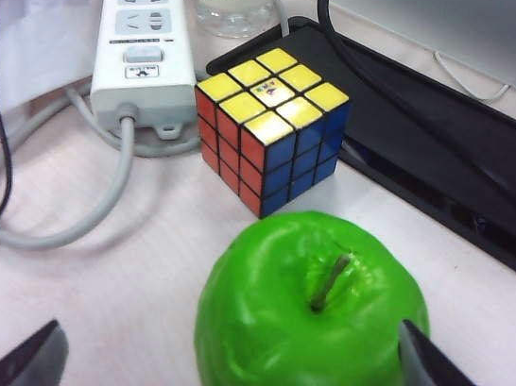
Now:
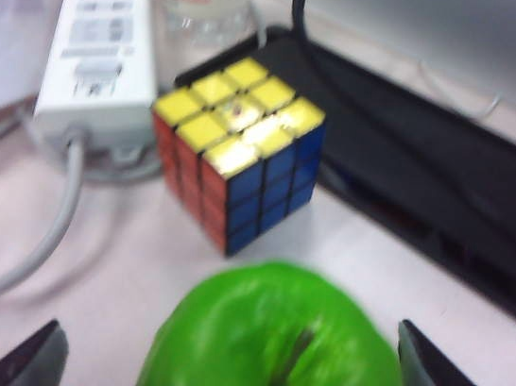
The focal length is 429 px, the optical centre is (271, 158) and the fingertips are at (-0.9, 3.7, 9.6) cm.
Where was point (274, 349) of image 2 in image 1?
[314, 274]
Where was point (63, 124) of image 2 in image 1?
[115, 102]
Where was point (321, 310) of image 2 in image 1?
[354, 246]
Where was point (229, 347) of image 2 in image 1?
[278, 271]
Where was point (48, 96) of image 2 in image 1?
[102, 77]
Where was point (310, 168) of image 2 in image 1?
[334, 143]
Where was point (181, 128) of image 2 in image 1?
[223, 104]
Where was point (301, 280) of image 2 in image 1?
[336, 224]
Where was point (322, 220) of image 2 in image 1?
[345, 190]
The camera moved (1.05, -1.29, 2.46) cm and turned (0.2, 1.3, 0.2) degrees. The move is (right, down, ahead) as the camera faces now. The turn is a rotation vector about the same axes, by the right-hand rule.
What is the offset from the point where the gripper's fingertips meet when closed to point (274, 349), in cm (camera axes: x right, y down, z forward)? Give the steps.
In image 1: (314, 274)
Lens distortion: small
Corrected for the turn = (314, 274) rotated by (-0.2, -1.3, -0.2) degrees = (305, 275)
Shift in y = 275 - 349 = -74 px
Pixels from centre = 275 - 158 = 117 px
Depth = (focal length * move down - pixels from centre * move ahead) / shift = (429 * (-1.29) - 117 * 2.46) / (-74) = (-553.41 - 287.82) / (-74) = -841.23 / (-74) = 11.4 cm
Right of the camera = (x - centre x) * depth / focal length = (274 - 271) * 11.4 / 429 = 0.1 cm
Down from the camera = (y - centre y) * depth / focal length = (349 - 158) * 11.4 / 429 = 5.1 cm
From the fingertips = (right, down, depth) - fingertips = (0.1, 5.1, 11.4) - (-0.9, 3.7, 9.6) = (1.0, 1.4, 1.8) cm
Is that point where the fingertips would close? no
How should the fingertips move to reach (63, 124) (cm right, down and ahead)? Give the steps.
In image 1: (115, 102)
Lens distortion: small
Corrected for the turn = (115, 102) rotated by (-0.2, -1.3, -0.2) degrees = (104, 104)
Shift in x = 104 - 63 = 41 px
Pixels from centre = 104 - 271 = -167 px
Depth = (focal length * move right - pixels from centre * move ahead) / shift = (429 * 1.05 - (-167) * 2.46) / 41 = (450.45 - (-410.82)) / 41 = 861.27 / 41 = 21.0 cm
Right of the camera = (x - centre x) * depth / focal length = (63 - 271) * 21.0 / 429 = -10.2 cm
Down from the camera = (y - centre y) * depth / focal length = (124 - 158) * 21.0 / 429 = -1.7 cm
From the fingertips = (right, down, depth) - fingertips = (-10.2, -1.7, 21.0) - (-0.9, 3.7, 9.6) = (-9.3, -5.4, 11.4) cm
Is that point where the fingertips would close? no
